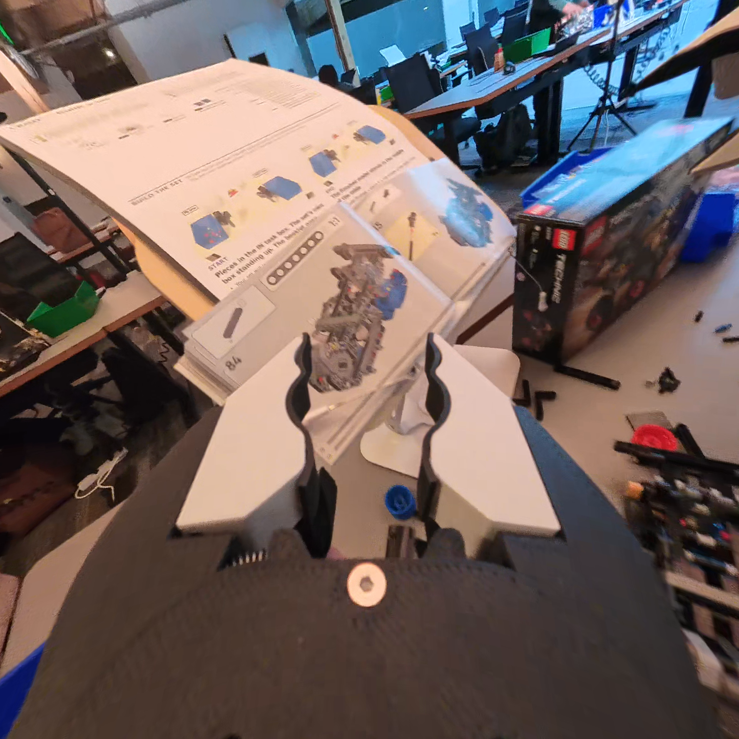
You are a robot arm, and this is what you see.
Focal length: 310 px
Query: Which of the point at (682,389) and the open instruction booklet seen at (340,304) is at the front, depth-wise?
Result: The open instruction booklet seen at (340,304)
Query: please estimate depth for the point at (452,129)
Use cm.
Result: 212.7 centimetres
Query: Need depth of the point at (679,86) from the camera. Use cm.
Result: 293.8 centimetres
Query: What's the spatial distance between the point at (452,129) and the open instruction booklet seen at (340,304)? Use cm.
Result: 255.0 centimetres
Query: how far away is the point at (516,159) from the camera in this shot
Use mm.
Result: 2897 millimetres
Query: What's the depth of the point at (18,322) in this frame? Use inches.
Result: 47.9 inches
